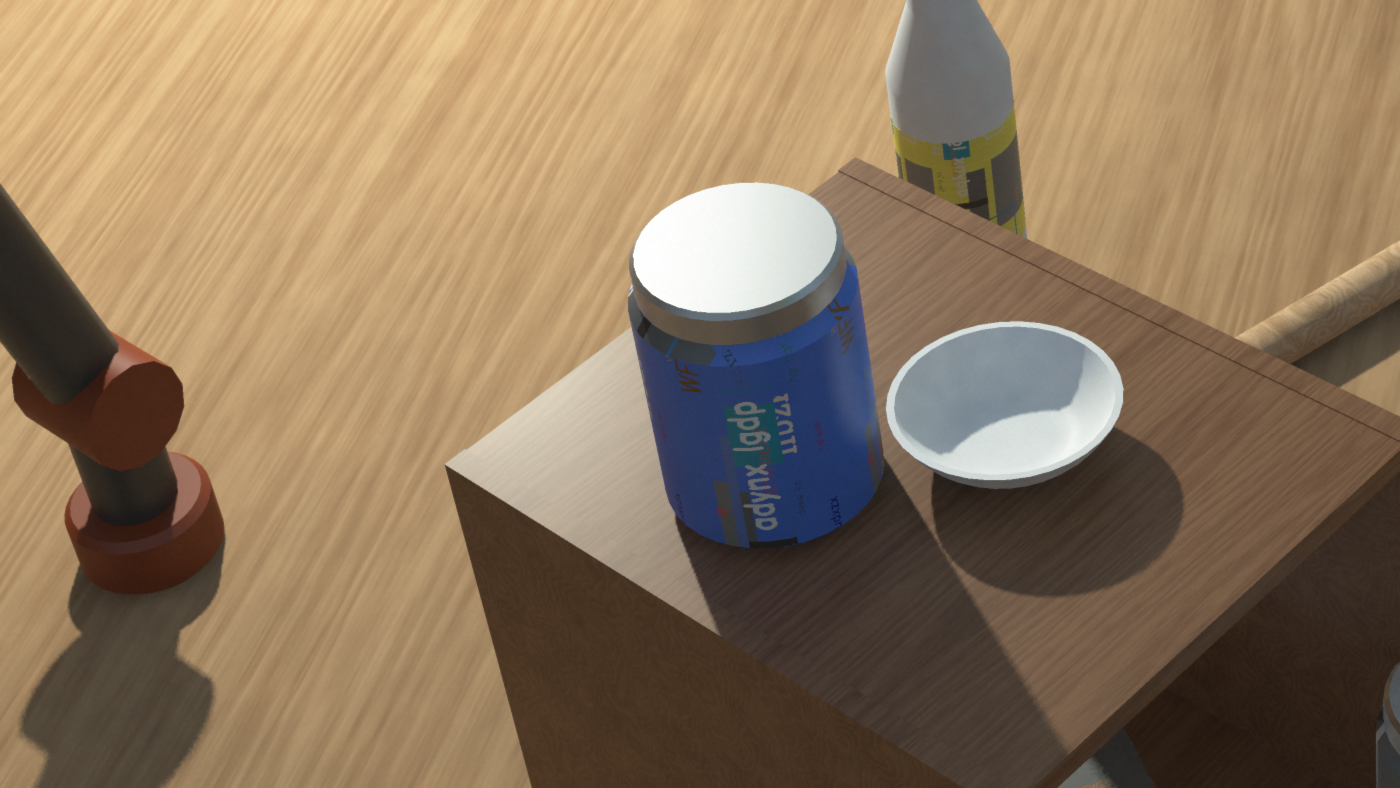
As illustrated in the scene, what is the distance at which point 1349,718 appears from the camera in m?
1.28

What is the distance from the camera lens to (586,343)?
63.69 inches

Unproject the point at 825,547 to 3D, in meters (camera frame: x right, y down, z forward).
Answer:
(0.046, 0.056, 1.160)

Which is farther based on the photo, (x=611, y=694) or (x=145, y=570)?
(x=145, y=570)

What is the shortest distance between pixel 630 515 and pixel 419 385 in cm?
44.3

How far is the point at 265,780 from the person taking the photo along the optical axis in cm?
142.0

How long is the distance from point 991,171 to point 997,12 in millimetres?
281

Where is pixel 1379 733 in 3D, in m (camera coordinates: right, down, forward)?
(0.255, 0.128, 1.185)

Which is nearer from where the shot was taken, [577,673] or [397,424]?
[577,673]

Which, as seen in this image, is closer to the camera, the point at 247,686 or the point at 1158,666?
the point at 1158,666

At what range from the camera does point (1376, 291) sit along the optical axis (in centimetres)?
152.9

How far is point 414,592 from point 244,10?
534mm

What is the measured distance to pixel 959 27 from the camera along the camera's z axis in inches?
58.34

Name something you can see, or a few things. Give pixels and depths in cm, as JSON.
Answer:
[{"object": "bowl", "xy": [1005, 403], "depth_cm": 119.8}]

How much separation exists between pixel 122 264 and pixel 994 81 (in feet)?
1.69

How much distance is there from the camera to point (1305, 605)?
1.26m

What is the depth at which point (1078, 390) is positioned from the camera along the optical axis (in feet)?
3.90

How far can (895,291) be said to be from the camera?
126.4cm
